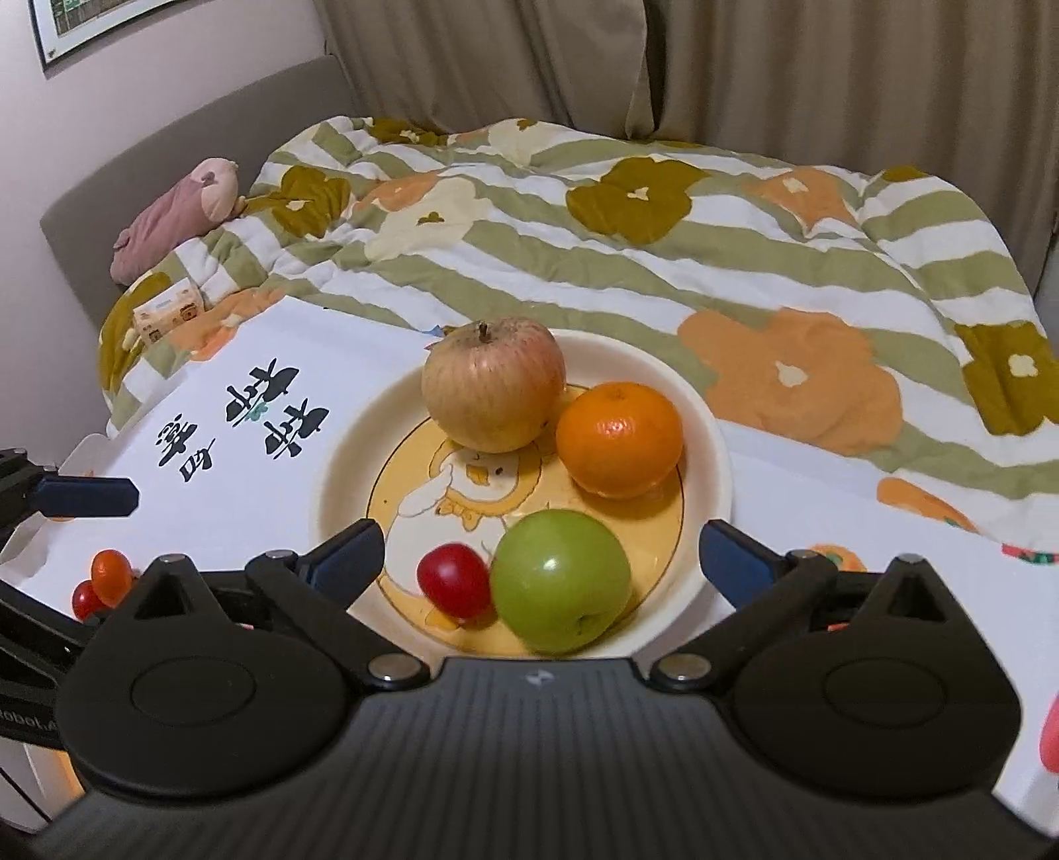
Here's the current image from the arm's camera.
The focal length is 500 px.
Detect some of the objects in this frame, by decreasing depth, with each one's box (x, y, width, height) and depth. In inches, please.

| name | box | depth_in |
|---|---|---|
| beige curtain | [315, 0, 338, 137] | 48.7 |
| pink plush toy | [111, 158, 134, 128] | 34.3 |
| striped floral blanket | [100, 117, 959, 445] | 19.9 |
| round cream plate | [316, 330, 417, 339] | 10.6 |
| red cherry tomato | [417, 543, 75, 77] | 7.6 |
| green apple | [490, 509, 141, 145] | 6.1 |

